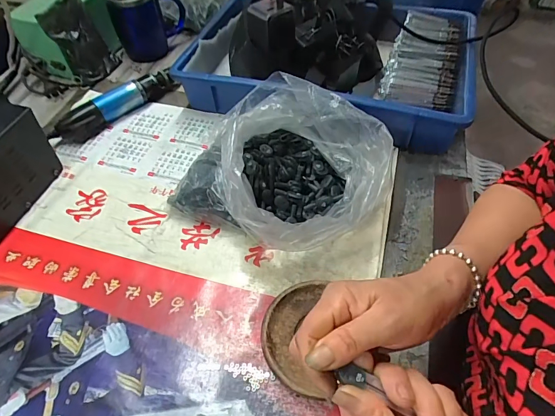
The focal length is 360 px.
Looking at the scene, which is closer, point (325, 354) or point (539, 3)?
point (325, 354)

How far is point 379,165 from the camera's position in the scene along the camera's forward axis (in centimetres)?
43.9

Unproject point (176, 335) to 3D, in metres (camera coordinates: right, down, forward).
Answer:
(-0.106, 0.134, 0.381)

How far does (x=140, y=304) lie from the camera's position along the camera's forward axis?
40.2 centimetres

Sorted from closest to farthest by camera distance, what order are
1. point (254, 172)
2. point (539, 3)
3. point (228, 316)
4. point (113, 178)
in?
1. point (228, 316)
2. point (254, 172)
3. point (113, 178)
4. point (539, 3)

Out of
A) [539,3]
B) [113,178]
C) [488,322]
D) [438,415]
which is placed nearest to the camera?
[438,415]

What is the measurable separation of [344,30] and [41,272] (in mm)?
559

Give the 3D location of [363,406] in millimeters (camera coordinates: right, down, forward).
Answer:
(54, 125, 228)

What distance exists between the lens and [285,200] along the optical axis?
44.8 centimetres

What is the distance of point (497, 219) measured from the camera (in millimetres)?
337

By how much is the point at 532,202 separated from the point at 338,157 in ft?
0.679

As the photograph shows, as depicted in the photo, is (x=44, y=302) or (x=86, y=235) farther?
(x=86, y=235)

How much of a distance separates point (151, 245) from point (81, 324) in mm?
111

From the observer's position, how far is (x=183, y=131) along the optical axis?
0.561 metres

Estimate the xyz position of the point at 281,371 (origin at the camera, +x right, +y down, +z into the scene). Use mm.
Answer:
(4, 153, 339)

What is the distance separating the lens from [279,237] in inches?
15.09

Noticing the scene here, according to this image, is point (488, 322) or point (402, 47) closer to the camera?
point (488, 322)

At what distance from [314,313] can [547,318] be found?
141 millimetres

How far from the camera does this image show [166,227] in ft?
1.509

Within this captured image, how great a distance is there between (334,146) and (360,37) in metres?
0.270

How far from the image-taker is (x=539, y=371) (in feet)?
0.710

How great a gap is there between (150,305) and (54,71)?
0.486 m

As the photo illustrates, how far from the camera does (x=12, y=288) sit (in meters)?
0.413
